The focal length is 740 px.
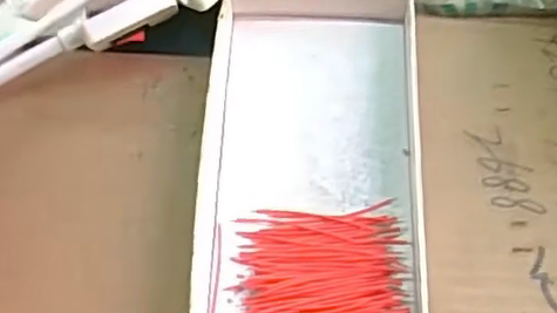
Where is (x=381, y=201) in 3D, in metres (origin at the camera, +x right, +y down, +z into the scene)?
(0.047, 0.020, 0.333)

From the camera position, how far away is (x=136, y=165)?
0.348 metres

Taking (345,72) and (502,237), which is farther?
(345,72)

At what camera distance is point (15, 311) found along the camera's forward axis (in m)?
0.317

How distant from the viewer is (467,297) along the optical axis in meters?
0.307

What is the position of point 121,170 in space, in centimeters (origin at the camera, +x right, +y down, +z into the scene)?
(-7.3, 0.7, 34.7)

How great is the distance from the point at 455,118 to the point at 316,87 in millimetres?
69

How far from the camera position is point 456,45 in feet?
1.178

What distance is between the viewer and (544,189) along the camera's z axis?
1.085ft

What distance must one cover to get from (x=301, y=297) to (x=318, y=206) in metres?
0.046

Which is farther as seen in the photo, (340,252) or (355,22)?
(355,22)

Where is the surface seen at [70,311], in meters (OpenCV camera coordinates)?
(-0.088, 0.066, 0.316)

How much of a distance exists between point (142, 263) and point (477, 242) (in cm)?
14.7

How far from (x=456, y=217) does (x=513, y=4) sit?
0.376 feet

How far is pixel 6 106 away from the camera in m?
0.356

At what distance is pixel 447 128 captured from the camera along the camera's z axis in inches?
13.46

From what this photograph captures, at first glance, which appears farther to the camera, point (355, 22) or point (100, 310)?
point (355, 22)

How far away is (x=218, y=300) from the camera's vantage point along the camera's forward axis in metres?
0.313

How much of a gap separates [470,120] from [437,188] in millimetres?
40

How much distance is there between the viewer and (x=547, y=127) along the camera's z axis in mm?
343

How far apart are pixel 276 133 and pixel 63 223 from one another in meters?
0.105
